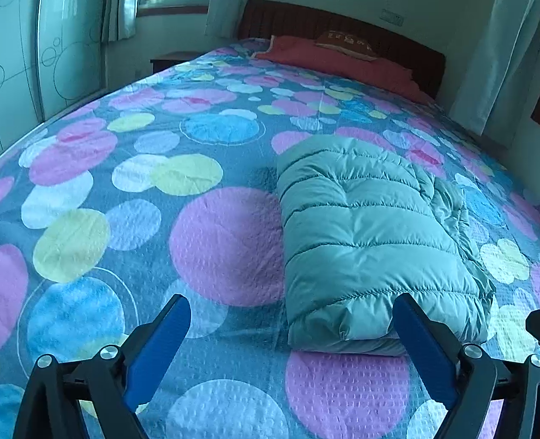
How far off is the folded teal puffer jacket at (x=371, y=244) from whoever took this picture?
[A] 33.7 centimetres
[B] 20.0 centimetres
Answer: [B] 20.0 centimetres
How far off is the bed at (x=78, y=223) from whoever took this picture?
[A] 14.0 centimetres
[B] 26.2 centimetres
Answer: [B] 26.2 centimetres
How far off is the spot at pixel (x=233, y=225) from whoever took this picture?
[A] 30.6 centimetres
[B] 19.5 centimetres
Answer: [A] 30.6 centimetres
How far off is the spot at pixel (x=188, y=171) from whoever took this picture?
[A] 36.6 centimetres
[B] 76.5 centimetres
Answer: [A] 36.6 centimetres
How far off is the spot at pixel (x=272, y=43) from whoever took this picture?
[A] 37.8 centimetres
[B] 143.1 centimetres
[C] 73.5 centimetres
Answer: [B] 143.1 centimetres
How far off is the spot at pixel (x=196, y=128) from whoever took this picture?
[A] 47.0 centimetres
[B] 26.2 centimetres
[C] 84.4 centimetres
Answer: [A] 47.0 centimetres
